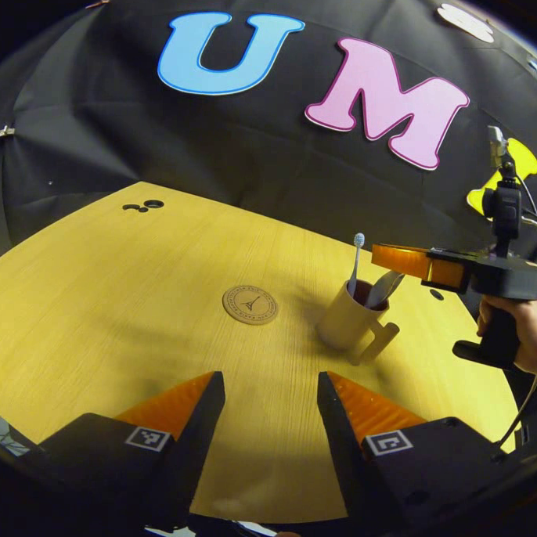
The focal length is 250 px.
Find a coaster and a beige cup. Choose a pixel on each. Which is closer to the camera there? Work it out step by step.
Coaster: pixel (247, 301), depth ≈ 38.8 cm
Beige cup: pixel (348, 319), depth ≈ 32.8 cm
Comparison: 32.8 < 38.8
Closer: beige cup
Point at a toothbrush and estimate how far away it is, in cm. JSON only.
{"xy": [351, 286], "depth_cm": 34.8}
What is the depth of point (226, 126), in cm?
50.6
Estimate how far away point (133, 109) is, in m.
0.443
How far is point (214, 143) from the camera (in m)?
0.545
